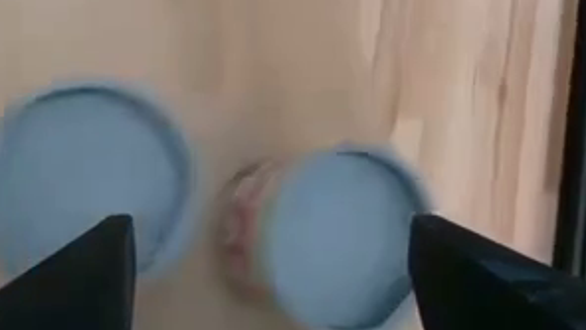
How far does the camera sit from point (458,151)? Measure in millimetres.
I'd estimate 495 millimetres.
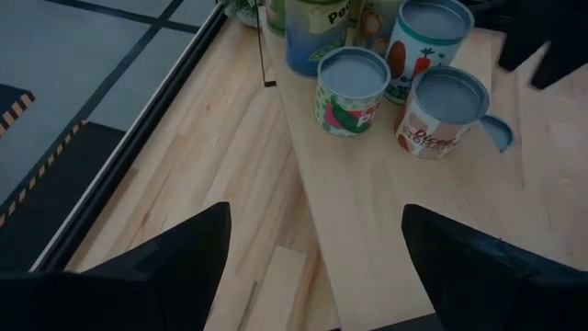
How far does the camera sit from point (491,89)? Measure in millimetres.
I'd estimate 526 millimetres.
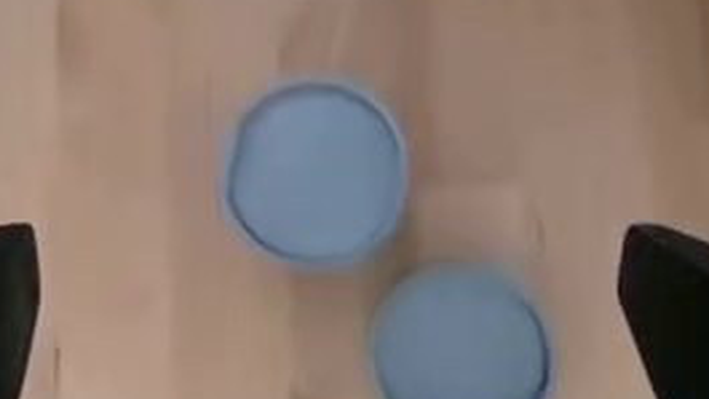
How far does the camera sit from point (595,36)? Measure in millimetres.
I'd estimate 346 millimetres.
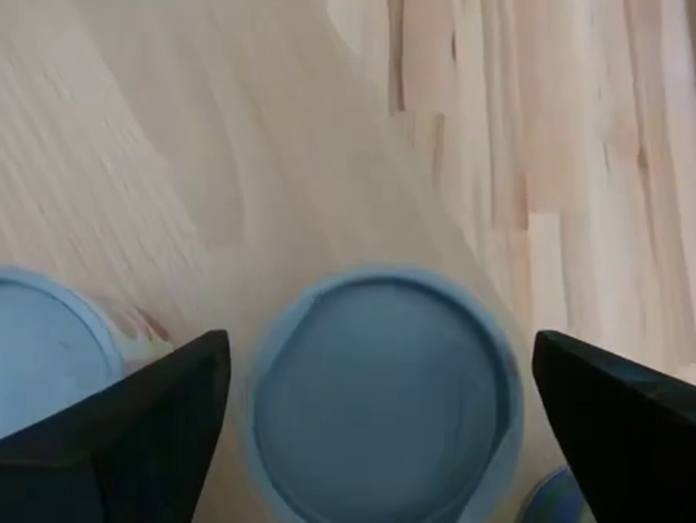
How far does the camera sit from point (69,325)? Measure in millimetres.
I'd estimate 114 millimetres.
